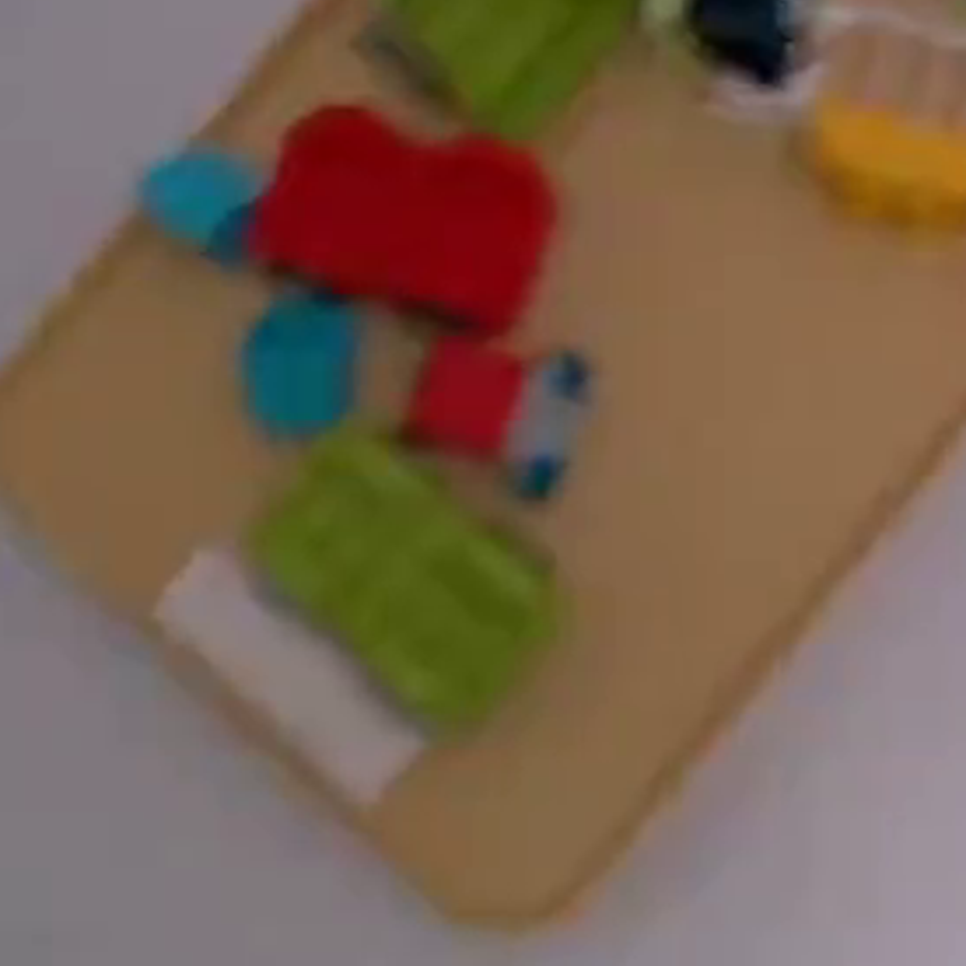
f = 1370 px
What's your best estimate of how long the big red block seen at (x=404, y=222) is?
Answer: Somewhere around 91mm.
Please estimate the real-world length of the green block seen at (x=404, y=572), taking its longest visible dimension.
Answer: Roughly 94mm at its longest.
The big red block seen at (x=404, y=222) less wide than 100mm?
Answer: yes
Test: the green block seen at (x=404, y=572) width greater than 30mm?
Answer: yes
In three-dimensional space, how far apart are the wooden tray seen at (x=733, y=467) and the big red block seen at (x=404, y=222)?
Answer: My estimate is 129mm.
